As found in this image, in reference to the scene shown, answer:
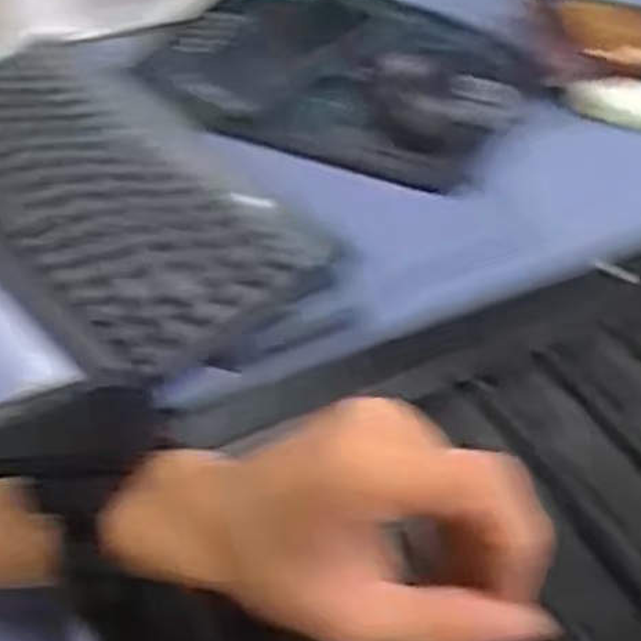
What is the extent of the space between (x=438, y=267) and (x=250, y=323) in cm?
11.8

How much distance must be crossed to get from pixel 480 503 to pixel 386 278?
25.8 centimetres

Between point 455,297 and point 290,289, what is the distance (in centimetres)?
9.1

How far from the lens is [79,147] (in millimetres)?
607

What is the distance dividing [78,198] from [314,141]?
15.8 cm

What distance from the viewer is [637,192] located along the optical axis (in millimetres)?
639

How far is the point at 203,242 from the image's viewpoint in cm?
54.6

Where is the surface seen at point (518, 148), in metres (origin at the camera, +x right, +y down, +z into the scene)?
(0.125, -0.108, 0.661)

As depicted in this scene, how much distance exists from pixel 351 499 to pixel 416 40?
481 mm

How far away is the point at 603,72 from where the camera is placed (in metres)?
0.732

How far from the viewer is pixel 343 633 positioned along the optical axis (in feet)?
1.125

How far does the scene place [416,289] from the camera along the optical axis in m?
0.565

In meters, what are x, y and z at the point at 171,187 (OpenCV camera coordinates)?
(-0.081, -0.073, 0.572)

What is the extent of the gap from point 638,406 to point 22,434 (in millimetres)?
309

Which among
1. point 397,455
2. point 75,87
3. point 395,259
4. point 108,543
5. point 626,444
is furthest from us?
point 75,87

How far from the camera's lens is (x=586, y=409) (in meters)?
0.521

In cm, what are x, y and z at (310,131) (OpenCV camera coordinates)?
(-0.7, -11.9, 66.1)

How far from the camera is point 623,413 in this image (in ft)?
1.717

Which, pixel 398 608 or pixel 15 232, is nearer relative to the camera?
pixel 398 608

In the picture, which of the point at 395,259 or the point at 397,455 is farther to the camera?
the point at 395,259

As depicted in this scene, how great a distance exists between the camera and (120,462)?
36.4 cm

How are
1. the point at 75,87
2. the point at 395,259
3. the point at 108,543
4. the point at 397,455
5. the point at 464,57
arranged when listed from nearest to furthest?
the point at 397,455 < the point at 108,543 < the point at 395,259 < the point at 75,87 < the point at 464,57

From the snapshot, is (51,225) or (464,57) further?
(464,57)
